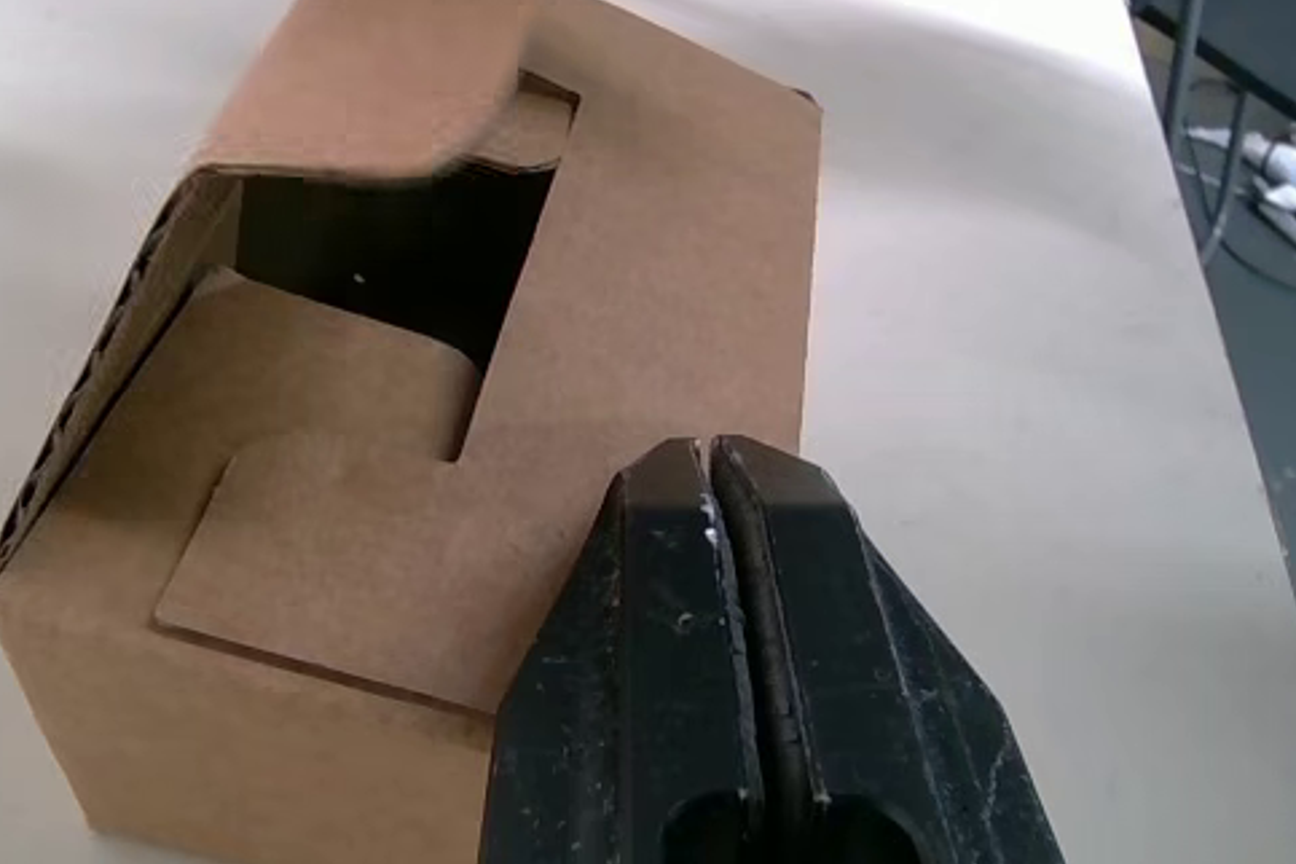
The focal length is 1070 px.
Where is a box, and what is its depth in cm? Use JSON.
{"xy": [213, 639], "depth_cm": 8.6}
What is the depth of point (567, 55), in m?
0.138
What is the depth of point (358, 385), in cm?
10.1
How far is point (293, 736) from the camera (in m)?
0.091
